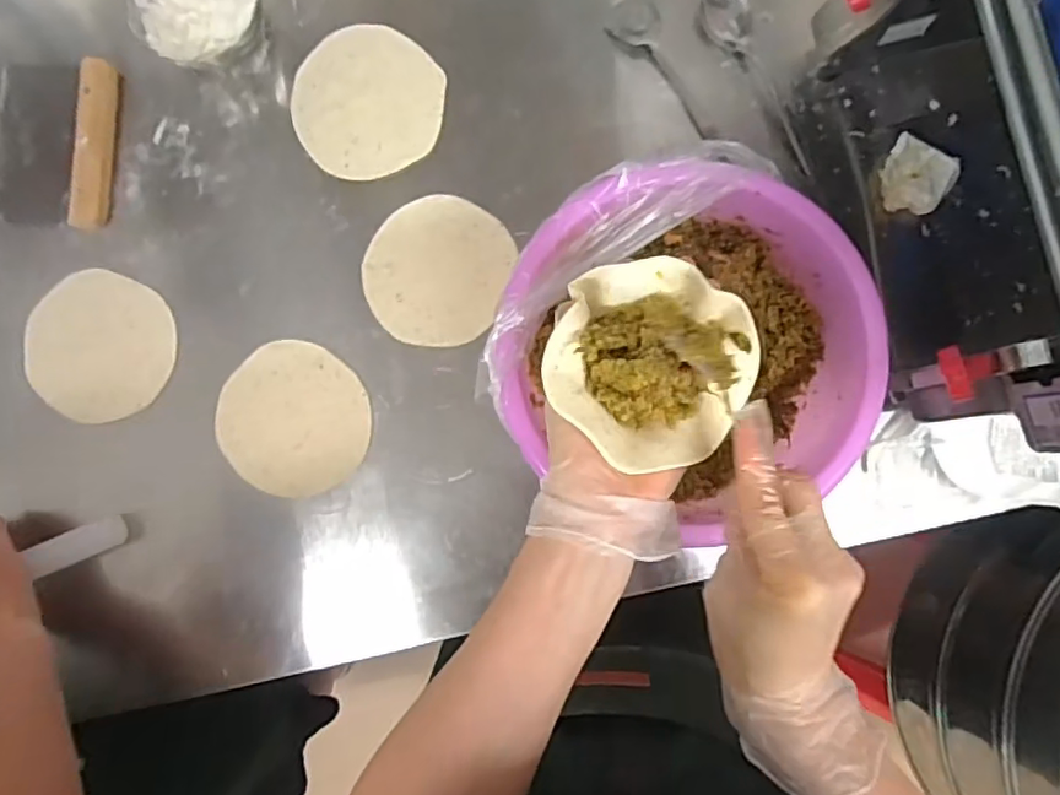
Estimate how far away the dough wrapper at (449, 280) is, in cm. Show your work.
Edges: (360, 268), (513, 268)
Actual size: about 13.6 cm
Size in the image = 513 - 360 = 153 px
Focal length: about 710 px
Distance from the camera = focal length * actual size / size in the image = 710 * 13.6 / 153 = 63.1 cm
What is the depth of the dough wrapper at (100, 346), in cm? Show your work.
Edges: (100, 268), (100, 424)
Actual size: about 13.7 cm
Size in the image = 424 - 268 = 156 px
Distance from the camera = focal length * actual size / size in the image = 710 * 13.7 / 156 = 62.4 cm
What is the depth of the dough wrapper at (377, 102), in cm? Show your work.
Edges: (368, 23), (368, 180)
Actual size: about 14.0 cm
Size in the image = 180 - 23 = 157 px
Distance from the camera = focal length * actual size / size in the image = 710 * 14.0 / 157 = 63.3 cm
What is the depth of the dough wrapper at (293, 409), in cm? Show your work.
Edges: (293, 339), (293, 499)
Actual size: about 13.8 cm
Size in the image = 499 - 339 = 160 px
Distance from the camera = focal length * actual size / size in the image = 710 * 13.8 / 160 = 61.2 cm
